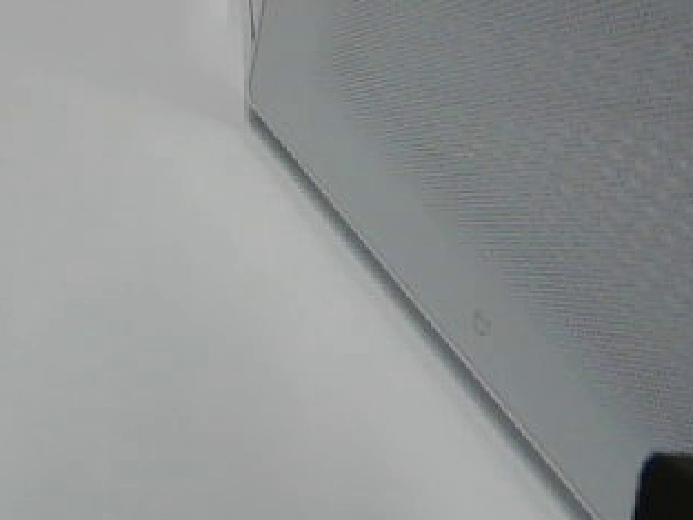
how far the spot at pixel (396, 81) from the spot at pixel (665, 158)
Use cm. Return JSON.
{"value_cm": 12.4}
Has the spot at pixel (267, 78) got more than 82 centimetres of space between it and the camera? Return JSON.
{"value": false}
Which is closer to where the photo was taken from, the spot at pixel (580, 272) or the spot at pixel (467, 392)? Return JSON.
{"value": "spot at pixel (580, 272)"}
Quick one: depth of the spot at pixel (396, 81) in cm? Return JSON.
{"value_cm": 41.6}
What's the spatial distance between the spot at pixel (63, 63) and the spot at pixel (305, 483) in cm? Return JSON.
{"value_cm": 24.7}
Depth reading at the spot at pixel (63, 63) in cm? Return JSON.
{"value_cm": 51.1}
